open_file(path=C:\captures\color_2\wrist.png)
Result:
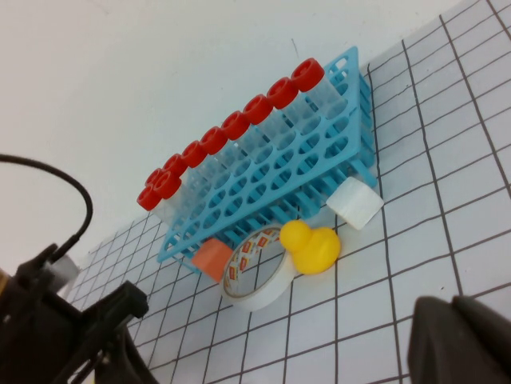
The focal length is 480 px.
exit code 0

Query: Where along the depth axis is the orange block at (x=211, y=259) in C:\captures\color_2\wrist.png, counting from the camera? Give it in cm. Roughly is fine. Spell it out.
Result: forty-seven centimetres
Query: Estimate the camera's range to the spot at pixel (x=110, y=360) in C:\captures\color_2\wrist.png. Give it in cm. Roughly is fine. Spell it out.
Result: thirty-two centimetres
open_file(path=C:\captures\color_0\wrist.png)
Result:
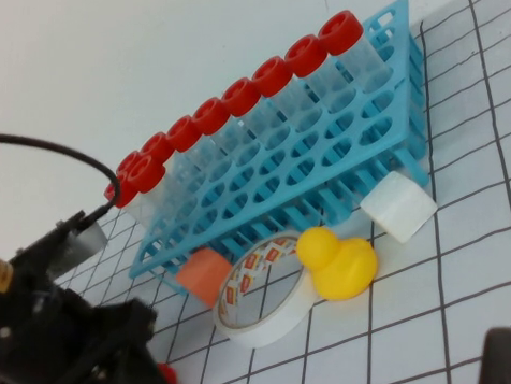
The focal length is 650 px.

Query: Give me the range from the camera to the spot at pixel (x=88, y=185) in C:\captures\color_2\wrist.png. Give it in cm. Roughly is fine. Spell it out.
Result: seventy-six centimetres
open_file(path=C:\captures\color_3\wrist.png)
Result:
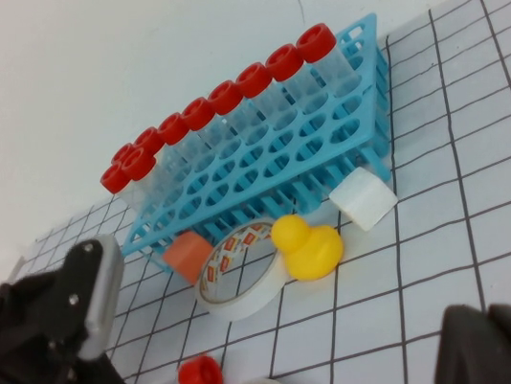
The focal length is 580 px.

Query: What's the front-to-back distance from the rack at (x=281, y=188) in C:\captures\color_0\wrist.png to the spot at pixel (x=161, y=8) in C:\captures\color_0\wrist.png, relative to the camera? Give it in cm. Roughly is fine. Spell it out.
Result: seventeen centimetres
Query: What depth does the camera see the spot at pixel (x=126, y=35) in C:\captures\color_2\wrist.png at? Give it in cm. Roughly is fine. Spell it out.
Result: sixty centimetres
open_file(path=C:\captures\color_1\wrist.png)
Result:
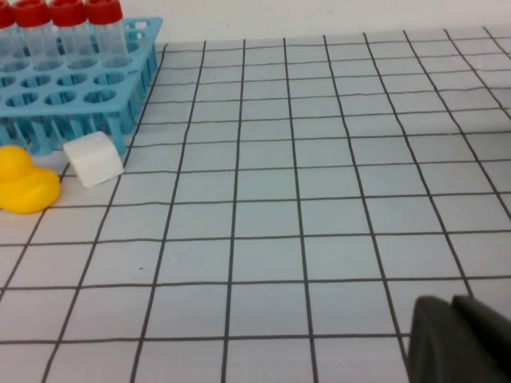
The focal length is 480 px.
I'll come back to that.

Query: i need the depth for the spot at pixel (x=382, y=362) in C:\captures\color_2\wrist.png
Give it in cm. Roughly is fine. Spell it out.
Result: thirty-one centimetres
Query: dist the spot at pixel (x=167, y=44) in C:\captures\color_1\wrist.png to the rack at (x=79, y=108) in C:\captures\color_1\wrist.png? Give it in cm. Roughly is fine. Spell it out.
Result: twenty-three centimetres
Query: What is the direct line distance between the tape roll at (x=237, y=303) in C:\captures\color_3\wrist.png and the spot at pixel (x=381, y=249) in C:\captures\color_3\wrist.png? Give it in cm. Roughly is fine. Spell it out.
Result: eleven centimetres
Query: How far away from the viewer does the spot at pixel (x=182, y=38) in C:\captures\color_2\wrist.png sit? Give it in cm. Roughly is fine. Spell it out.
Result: fifty-nine centimetres
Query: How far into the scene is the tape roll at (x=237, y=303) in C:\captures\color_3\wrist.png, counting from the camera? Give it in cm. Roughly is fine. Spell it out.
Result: forty-one centimetres
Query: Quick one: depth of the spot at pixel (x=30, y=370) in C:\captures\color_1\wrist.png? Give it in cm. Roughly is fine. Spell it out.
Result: twenty-five centimetres
